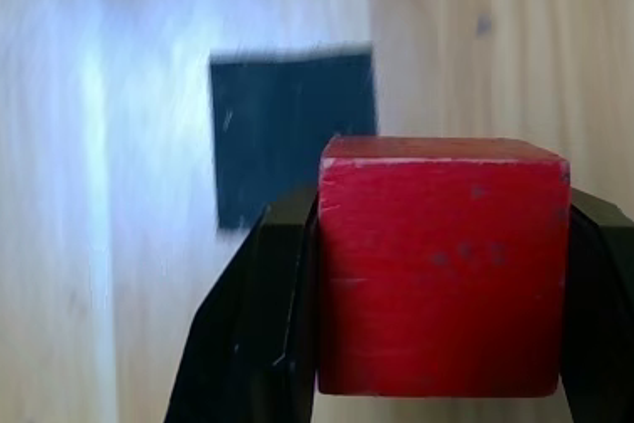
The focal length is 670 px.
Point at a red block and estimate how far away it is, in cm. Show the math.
Location: (443, 266)
Edges: (321, 265), (564, 270)
Apparent span = sqrt((564 - 321)^2 + (270 - 265)^2) = 243 px
Real span: about 4.1 cm
Depth = focal length * real span / apparent span = 670 * 4.1 / 243 = 11.3 cm
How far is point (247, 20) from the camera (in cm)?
20.4
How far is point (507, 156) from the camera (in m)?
0.109
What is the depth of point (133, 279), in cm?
19.7
